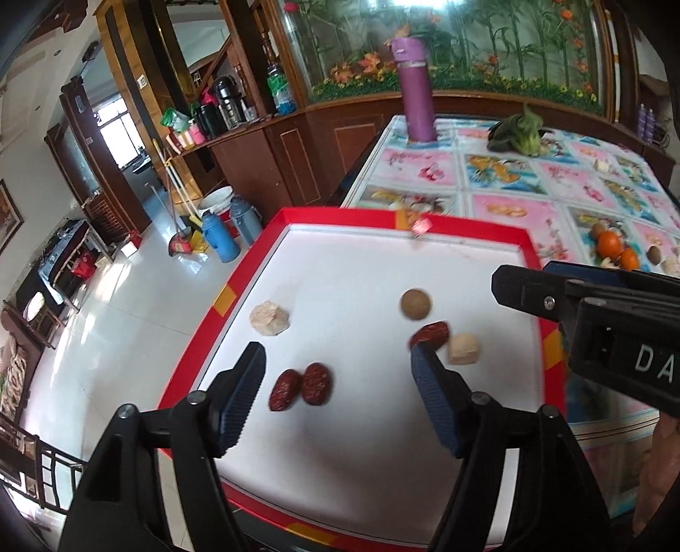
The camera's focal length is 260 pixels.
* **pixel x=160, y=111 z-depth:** 121 centimeters
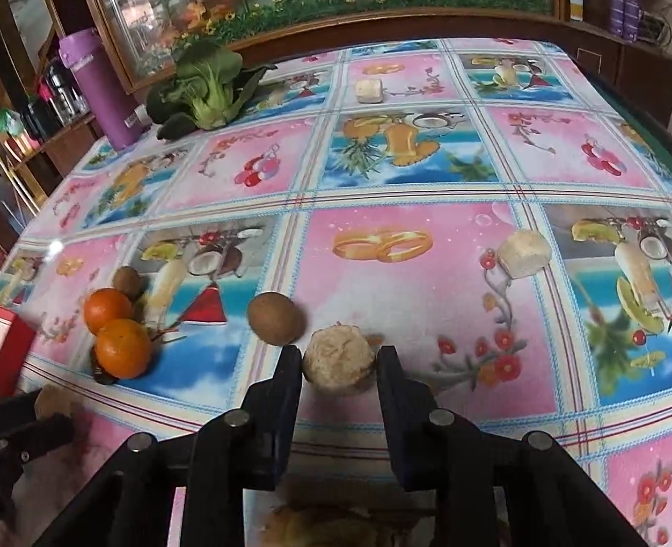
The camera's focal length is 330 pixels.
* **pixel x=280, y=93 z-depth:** 38 centimeters
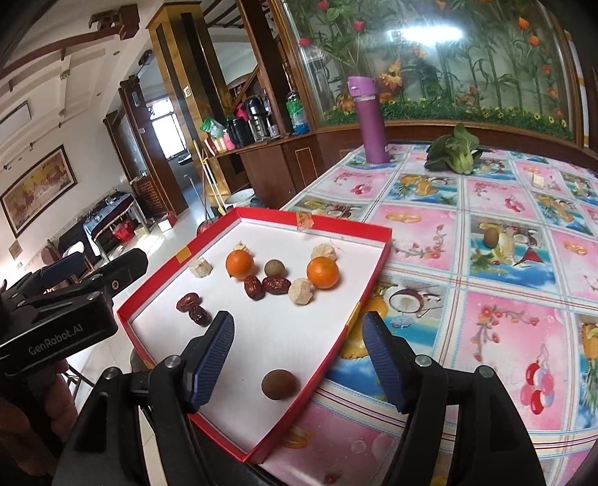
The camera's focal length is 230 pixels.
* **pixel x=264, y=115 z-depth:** 167 centimeters
